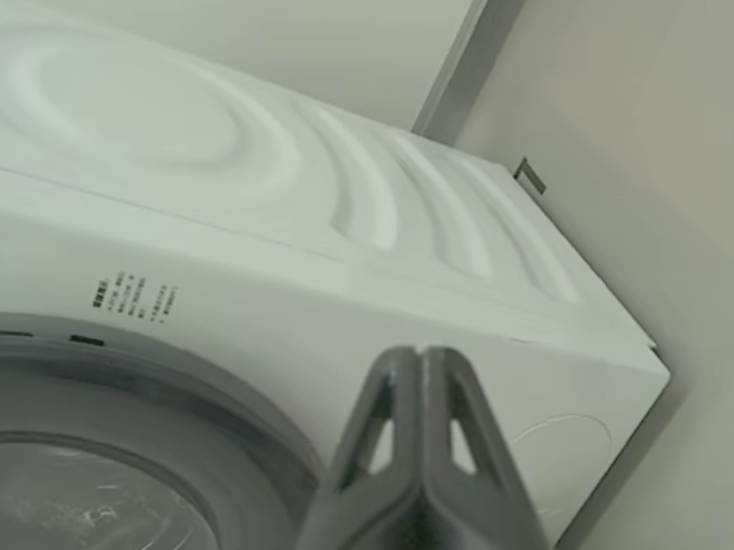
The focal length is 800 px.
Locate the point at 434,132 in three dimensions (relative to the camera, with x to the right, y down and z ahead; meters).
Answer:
(0.088, -0.191, 1.096)

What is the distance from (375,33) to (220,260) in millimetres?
582

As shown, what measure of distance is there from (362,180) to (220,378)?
26.4cm

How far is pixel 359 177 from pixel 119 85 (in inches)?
8.50

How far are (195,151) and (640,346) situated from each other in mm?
390

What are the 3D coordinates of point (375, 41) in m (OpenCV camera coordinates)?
(0.009, -0.284, 1.012)

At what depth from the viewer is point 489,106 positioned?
3.846ft

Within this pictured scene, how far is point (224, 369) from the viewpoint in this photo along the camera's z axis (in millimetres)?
535

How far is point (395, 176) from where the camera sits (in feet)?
2.465

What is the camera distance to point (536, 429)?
614mm

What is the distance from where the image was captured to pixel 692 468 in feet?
1.953

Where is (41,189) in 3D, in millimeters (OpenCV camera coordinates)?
(-207, -54, 517)

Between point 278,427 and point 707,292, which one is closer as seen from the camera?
point 278,427

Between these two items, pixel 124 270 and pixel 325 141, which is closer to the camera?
pixel 124 270

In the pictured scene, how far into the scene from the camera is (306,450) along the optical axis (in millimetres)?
552

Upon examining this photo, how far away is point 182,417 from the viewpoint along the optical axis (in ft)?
1.698

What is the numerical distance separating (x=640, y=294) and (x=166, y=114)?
44.5 centimetres

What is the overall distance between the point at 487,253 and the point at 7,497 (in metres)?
0.414

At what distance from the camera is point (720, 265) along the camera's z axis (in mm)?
648

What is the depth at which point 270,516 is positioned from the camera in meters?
0.573
